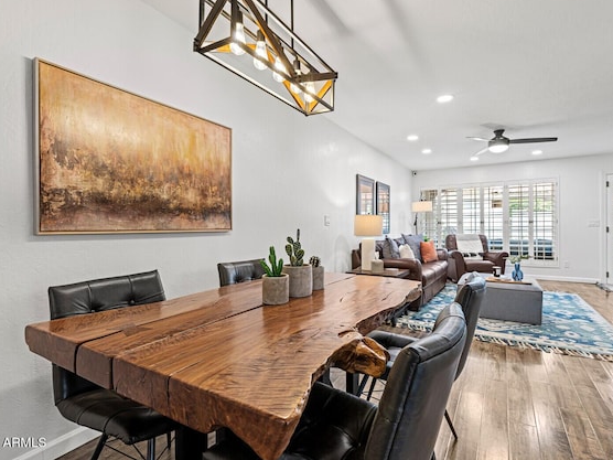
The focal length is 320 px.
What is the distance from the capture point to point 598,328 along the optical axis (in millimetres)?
3405

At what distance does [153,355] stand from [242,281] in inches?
49.9

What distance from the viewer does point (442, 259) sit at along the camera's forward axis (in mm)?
6061

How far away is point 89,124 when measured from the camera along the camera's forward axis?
184cm

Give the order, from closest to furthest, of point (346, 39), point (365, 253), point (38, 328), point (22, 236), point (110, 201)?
point (38, 328) → point (22, 236) → point (110, 201) → point (346, 39) → point (365, 253)

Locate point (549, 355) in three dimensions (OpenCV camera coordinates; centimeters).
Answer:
(218, 112, 281)

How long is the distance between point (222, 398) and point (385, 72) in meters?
3.07

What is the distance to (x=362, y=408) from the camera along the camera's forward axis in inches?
44.5

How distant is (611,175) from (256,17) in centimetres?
772

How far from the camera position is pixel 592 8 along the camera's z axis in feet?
6.76

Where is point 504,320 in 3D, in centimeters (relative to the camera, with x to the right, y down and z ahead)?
(233, 106, 371)

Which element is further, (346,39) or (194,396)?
(346,39)

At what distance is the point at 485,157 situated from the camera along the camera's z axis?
643 cm

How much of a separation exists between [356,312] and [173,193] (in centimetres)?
158

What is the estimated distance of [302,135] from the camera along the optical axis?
3739mm

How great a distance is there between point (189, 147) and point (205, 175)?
0.23 meters

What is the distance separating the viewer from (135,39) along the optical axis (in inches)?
82.1

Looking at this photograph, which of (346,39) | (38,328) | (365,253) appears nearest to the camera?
(38,328)

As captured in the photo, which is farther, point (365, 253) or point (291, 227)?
point (365, 253)

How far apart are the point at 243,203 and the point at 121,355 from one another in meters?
2.08

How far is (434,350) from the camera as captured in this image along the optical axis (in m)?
0.69

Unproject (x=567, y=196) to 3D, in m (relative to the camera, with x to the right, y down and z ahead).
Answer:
(5.37, -0.68, 6.42)

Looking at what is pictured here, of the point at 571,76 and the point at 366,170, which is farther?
the point at 366,170
